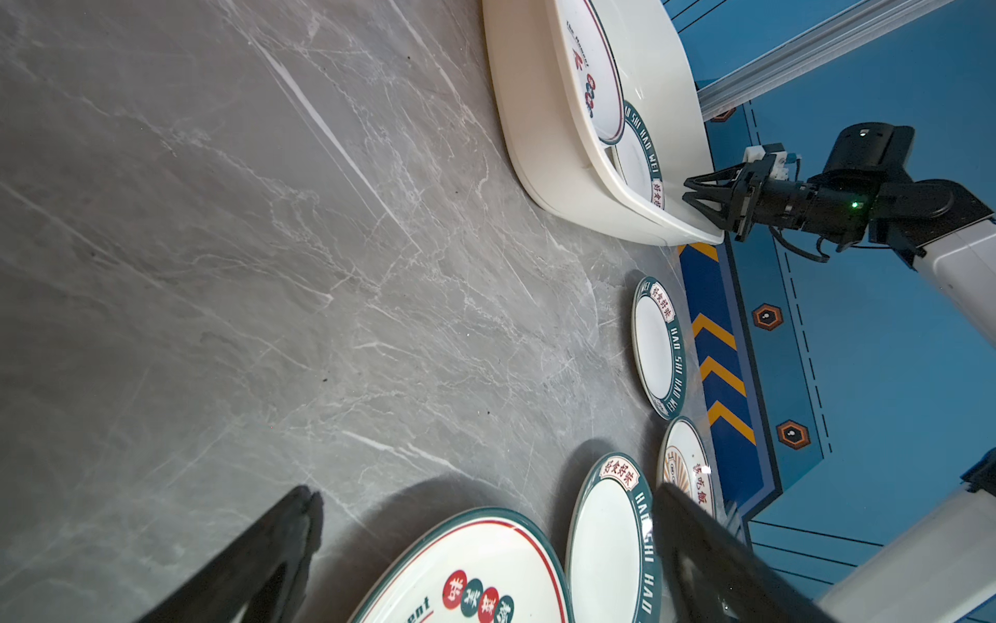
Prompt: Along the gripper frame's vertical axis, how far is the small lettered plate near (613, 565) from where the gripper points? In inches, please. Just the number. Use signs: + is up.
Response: -10.8

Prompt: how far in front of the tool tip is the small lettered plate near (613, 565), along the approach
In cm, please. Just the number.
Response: 13.4

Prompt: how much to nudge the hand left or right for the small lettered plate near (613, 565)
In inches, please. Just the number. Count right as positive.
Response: 5.0

